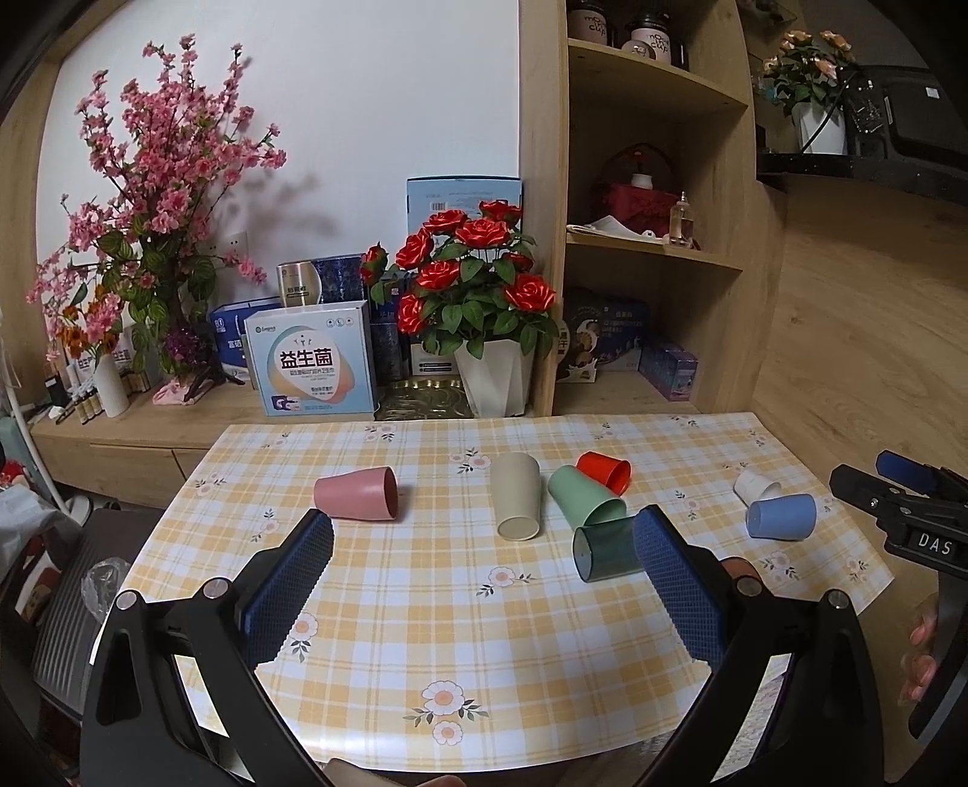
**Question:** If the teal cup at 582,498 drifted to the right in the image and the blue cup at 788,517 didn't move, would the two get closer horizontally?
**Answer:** yes

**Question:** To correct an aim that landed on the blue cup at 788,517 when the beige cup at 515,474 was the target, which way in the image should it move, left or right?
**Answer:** left

